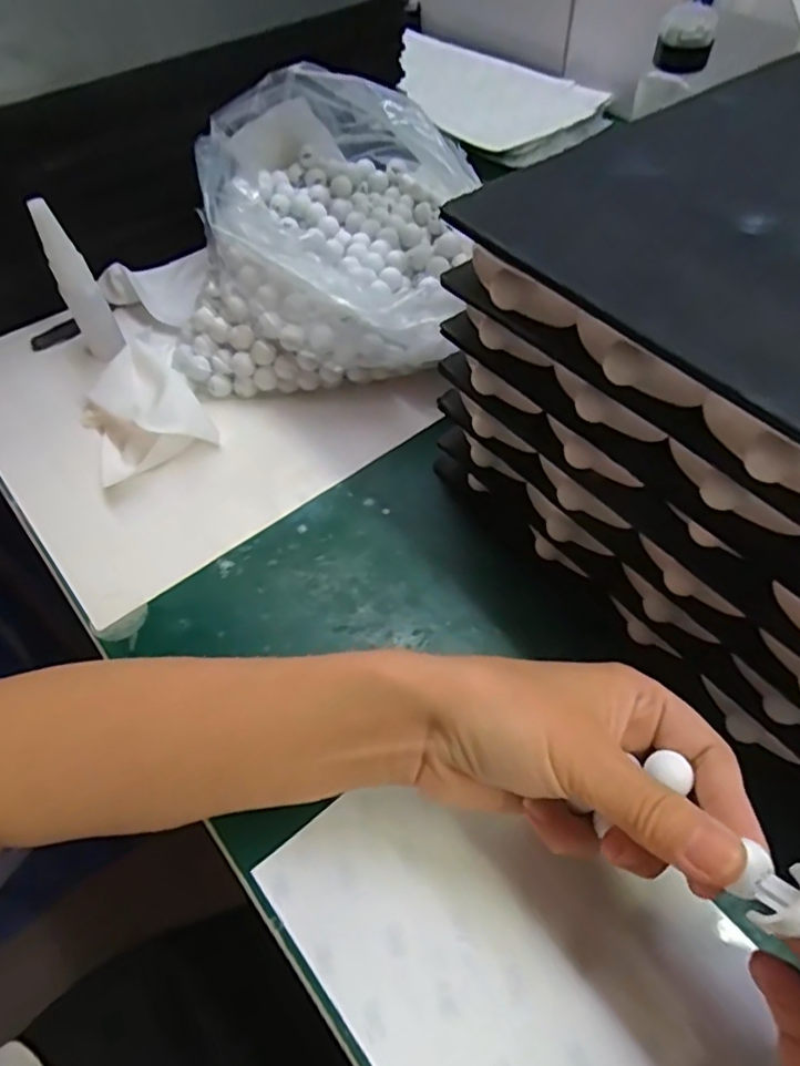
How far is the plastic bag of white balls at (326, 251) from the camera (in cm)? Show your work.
Opposite edges: (307, 62), (305, 392)
Physical span ≈ 22.8 cm
Apparent span = √((307 - 305)² + (392 - 62)²) = 330 px
Focal length ≈ 650 px
Distance from the camera = focal length · physical span / apparent span = 650 · 22.8 / 330 = 44.9 cm
